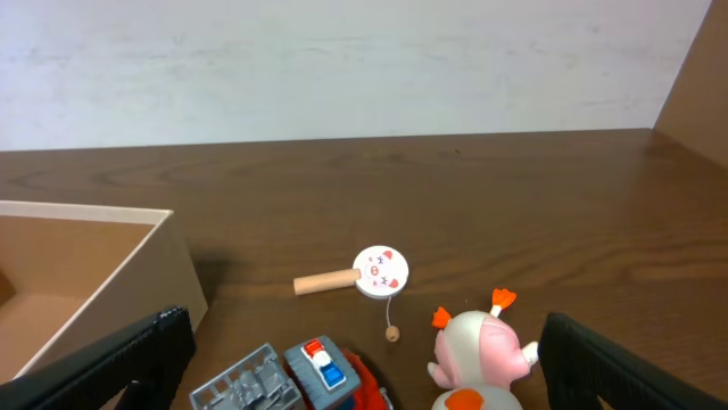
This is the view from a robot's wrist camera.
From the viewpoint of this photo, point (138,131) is 591 millimetres away.
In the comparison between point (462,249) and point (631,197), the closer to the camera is point (462,249).
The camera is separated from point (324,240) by 391 millimetres.
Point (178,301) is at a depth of 273 millimetres.
